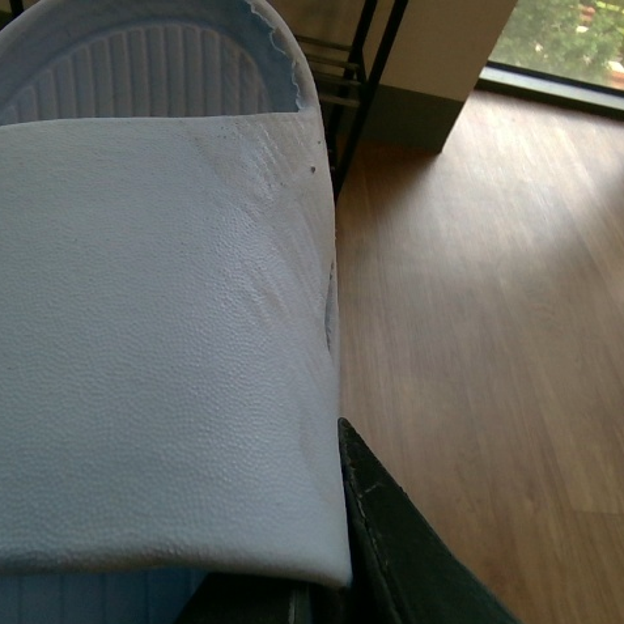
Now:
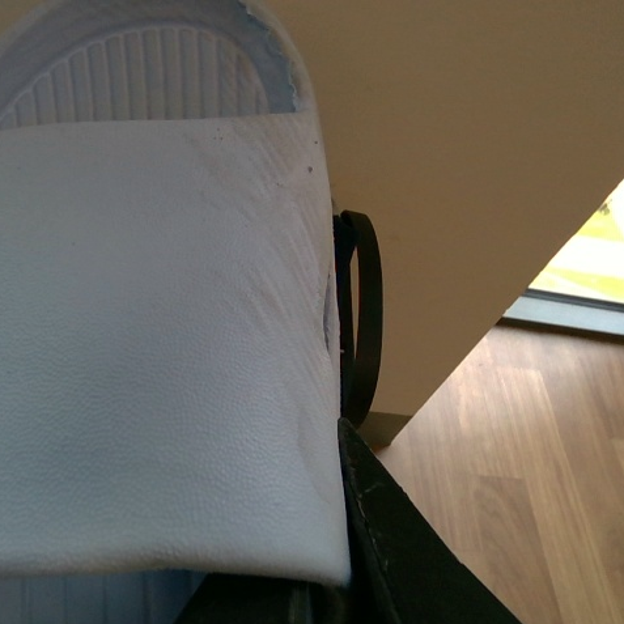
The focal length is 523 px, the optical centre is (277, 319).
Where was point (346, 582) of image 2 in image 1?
on the gripper
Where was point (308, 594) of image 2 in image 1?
on the gripper
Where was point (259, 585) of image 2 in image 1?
on the gripper
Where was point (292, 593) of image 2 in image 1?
on the gripper
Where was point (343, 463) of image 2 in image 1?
on the gripper
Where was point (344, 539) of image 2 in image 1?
on the gripper
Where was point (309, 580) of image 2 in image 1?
on the gripper
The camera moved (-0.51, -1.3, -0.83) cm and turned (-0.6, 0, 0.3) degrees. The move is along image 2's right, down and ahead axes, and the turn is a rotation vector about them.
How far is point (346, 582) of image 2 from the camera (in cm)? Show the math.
Same point in image 1: it moves with the camera, so can't triangulate
Depth by eye ≈ 6.6 cm
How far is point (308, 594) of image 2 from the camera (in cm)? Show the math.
Same point in image 1: it moves with the camera, so can't triangulate
Depth by eye ≈ 5.9 cm
